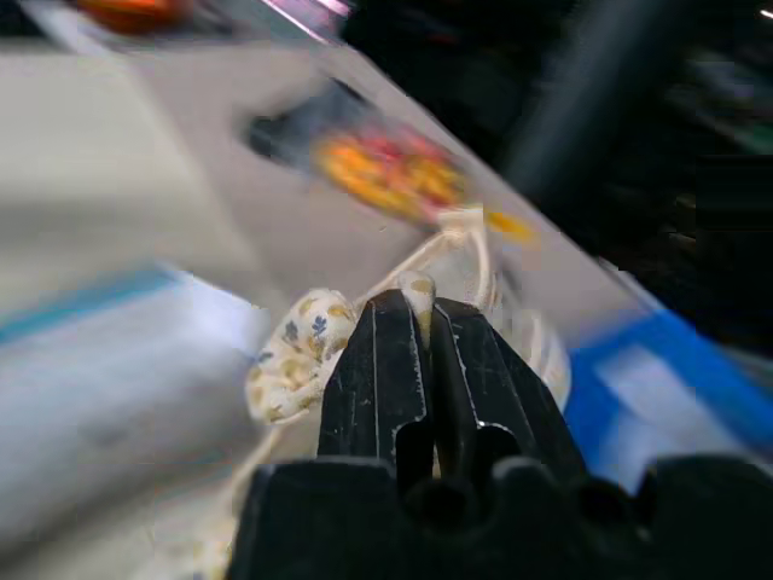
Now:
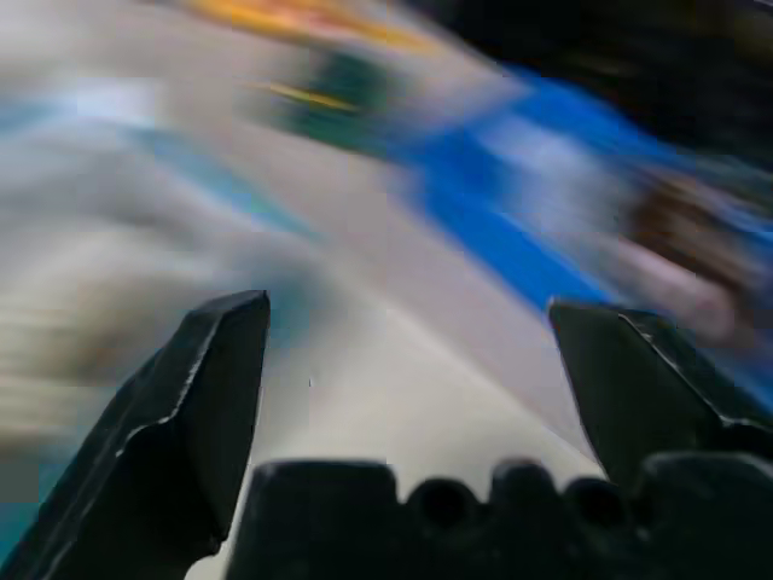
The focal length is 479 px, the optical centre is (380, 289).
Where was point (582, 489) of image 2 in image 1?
on the gripper
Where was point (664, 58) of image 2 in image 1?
out of view
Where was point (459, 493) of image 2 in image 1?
on the gripper
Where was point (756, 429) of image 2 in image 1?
on the gripper
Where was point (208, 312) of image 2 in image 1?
on the gripper
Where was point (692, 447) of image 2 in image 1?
on the gripper
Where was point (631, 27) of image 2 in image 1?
out of view
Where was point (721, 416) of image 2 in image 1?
on the gripper
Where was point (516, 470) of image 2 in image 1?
on the gripper
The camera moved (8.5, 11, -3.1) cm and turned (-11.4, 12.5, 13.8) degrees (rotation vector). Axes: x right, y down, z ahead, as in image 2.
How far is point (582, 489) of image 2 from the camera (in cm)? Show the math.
Match in image 1: it moves with the camera, so can't triangulate
Estimated depth ≈ 5.4 cm
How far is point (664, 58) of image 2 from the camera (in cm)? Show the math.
Match in image 1: out of view, so can't triangulate
Estimated depth ≈ 88.6 cm
